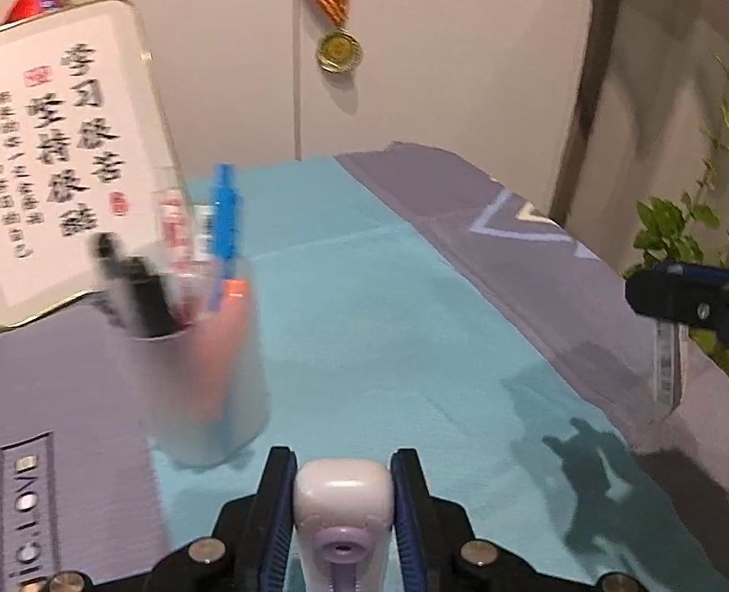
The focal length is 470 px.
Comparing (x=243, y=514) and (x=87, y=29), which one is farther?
(x=87, y=29)

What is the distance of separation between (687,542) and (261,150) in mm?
691

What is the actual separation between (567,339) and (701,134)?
2.006 feet

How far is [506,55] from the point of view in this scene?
0.71m

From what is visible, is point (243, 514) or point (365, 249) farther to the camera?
point (365, 249)

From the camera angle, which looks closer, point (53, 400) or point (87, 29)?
point (53, 400)

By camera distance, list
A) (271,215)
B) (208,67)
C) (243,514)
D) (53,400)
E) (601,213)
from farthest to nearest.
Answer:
(601,213), (208,67), (271,215), (53,400), (243,514)

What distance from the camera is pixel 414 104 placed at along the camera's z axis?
0.71 meters

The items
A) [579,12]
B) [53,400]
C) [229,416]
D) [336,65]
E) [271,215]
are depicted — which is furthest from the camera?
[579,12]

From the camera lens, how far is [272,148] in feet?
2.23

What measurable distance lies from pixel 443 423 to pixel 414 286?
12.8 cm

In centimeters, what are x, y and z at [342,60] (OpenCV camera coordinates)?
(-2.9, -34.1, 61.4)

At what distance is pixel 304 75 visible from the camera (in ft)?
2.06

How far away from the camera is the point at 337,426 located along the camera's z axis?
25.0 cm

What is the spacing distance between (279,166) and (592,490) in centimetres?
45.6

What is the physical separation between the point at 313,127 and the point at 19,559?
2.165ft

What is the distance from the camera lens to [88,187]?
0.32m

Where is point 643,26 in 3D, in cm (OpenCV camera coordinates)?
(52.6, -52.7, 66.4)

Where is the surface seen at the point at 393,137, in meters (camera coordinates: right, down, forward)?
(0.048, -0.262, 0.741)

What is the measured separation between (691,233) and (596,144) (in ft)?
1.24

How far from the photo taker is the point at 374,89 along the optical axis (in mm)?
679

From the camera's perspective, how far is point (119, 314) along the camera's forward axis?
154 mm

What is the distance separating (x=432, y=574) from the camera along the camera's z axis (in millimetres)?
72
